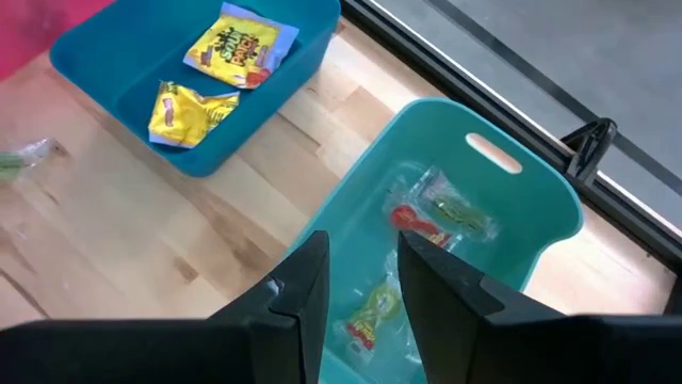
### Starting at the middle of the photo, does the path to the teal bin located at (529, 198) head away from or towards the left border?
Away from.

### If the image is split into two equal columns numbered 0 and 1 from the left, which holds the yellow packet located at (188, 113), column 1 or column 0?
Column 0.

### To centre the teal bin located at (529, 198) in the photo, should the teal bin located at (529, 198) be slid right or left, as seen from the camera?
Left.

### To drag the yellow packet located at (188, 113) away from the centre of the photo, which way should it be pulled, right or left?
Left.

